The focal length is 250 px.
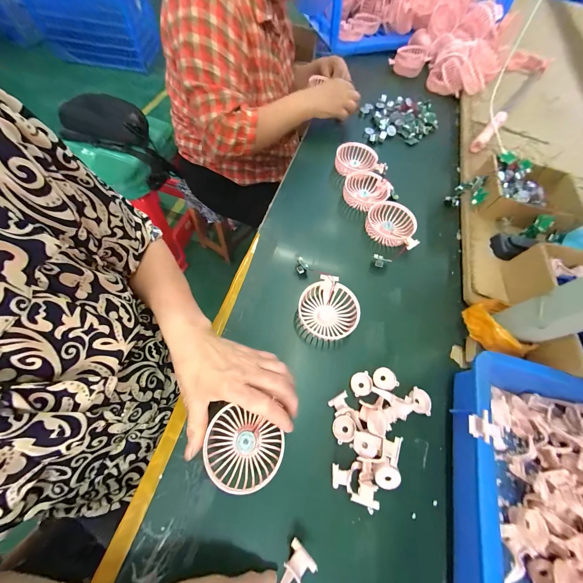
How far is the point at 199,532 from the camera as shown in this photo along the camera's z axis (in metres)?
0.263

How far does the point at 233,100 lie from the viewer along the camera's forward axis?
1.723ft

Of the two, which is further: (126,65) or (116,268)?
(126,65)

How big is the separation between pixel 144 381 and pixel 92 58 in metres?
2.702

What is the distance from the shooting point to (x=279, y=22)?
622 mm

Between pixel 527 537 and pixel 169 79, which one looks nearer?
pixel 527 537

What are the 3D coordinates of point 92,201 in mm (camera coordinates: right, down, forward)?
(-191, -87, 238)

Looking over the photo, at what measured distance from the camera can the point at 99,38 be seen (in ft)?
5.938

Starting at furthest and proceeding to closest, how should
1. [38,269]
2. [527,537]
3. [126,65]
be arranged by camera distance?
[126,65] → [527,537] → [38,269]

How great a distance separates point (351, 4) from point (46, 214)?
1201 millimetres

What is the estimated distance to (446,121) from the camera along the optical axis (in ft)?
2.226

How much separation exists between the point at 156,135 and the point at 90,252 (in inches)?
32.10

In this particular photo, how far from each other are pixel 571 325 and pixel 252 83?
707mm

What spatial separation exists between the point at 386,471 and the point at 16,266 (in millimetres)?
396

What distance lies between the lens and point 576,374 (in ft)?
0.998

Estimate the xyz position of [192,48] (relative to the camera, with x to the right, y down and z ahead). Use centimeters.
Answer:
(-18.9, -46.2, 47.1)

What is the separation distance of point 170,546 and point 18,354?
244mm

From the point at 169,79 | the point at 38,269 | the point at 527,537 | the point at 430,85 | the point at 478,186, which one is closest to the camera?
the point at 38,269

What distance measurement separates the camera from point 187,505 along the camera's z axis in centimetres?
27.3

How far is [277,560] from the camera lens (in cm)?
25.6

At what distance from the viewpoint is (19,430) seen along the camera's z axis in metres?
0.189

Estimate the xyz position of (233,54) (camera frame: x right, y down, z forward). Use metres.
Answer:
(-0.117, -0.474, 0.496)

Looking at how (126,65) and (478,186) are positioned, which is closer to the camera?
(478,186)
